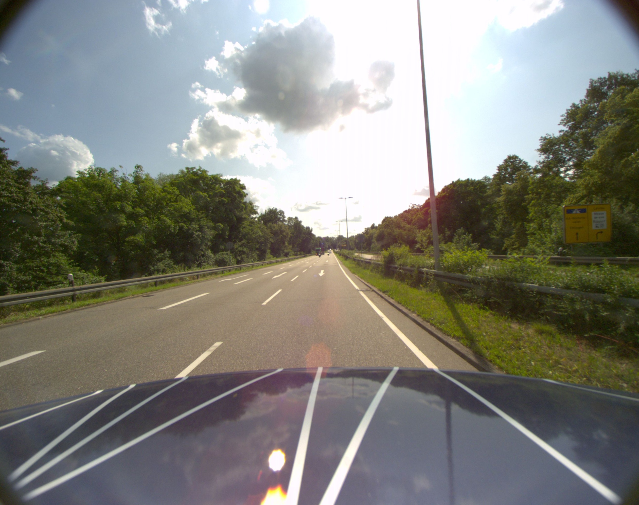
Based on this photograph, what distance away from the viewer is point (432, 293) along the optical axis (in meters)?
7.01

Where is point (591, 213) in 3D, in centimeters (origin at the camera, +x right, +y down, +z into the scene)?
(1585, -245, 1315)

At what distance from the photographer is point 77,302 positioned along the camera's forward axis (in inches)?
353

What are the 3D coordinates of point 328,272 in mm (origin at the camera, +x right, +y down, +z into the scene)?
(681, 1473, 18791)

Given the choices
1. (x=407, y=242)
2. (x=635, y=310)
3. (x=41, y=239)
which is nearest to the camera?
(x=635, y=310)

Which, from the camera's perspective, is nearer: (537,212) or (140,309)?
(140,309)

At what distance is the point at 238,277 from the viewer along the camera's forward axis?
19.0m

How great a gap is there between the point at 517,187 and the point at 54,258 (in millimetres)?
48884

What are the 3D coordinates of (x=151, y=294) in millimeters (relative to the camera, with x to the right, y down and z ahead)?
(-8531, 2012, 11337)

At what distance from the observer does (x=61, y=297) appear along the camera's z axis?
7918 mm

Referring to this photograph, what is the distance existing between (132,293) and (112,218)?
8756 mm

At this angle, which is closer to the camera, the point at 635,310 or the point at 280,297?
the point at 635,310

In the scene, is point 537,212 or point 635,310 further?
point 537,212

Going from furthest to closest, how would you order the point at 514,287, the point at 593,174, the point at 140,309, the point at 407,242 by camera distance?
1. the point at 407,242
2. the point at 593,174
3. the point at 140,309
4. the point at 514,287

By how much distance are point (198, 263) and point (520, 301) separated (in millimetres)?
25413

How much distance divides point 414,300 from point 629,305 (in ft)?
13.3

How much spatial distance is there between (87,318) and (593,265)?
22180 mm

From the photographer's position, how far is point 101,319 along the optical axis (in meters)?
6.95

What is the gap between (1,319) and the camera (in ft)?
22.3

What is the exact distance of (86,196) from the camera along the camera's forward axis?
15.4m

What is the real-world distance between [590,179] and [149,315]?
3120 centimetres

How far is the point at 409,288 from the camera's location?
329 inches

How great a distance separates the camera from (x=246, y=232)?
37531 millimetres
